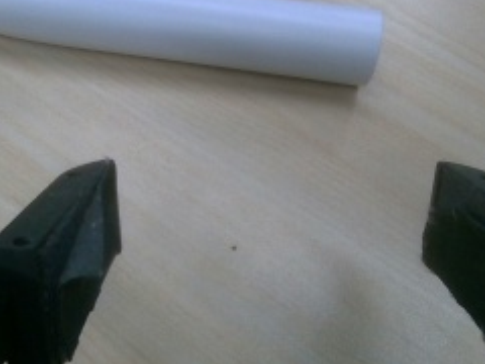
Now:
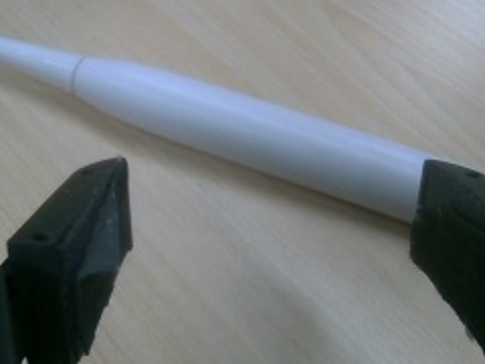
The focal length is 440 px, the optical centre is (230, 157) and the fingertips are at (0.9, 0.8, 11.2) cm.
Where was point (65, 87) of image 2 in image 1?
out of view
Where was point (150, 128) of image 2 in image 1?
[39, 37]
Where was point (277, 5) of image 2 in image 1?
out of view
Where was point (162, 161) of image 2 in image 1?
[58, 70]
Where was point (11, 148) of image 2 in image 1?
out of view
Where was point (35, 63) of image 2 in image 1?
out of view
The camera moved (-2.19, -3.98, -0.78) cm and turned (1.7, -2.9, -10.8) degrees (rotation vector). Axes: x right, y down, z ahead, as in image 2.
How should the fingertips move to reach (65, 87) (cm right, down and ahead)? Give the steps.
Match in image 1: out of view, so can't triangulate
Depth ≈ 17.4 cm
Right of the camera = (x - centre x) · depth / focal length = (65 - 230) · 17.4 / 440 = -6.5 cm
Down from the camera = (y - centre y) · depth / focal length = (87 - 157) · 17.4 / 440 = -2.8 cm
Offset = (right, down, depth) - fingertips = (-6.5, -2.8, 17.4) - (0.9, 0.8, 11.2) = (-7.4, -3.6, 6.2) cm
Between the fingers? no
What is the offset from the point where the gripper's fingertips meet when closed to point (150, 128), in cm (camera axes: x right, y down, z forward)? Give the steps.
Match in image 1: (39, 37)
Lens distortion: small
Corrected for the turn = (39, 37) rotated by (-1.7, 2.9, 10.8) degrees = (90, 22)
Disparity in y = 22 - 128 = -106 px
Pixels from centre = 22 - 157 = -135 px
Depth = (focal length · move down - pixels from centre · move ahead) / disparity = (440 · (-3.98) - (-135) · (-0.78)) / (-106) = (-1751.2 - 105.3) / (-106) = -1856.5 / (-106) = 17.5 cm
Right of the camera = (x - centre x) · depth / focal length = (150 - 230) · 17.5 / 440 = -3.2 cm
Down from the camera = (y - centre y) · depth / focal length = (128 - 157) · 17.5 / 440 = -1.2 cm
Offset = (right, down, depth) - fingertips = (-3.2, -1.2, 17.5) - (0.9, 0.8, 11.2) = (-4.1, -2.0, 6.3) cm
Between the fingers? no
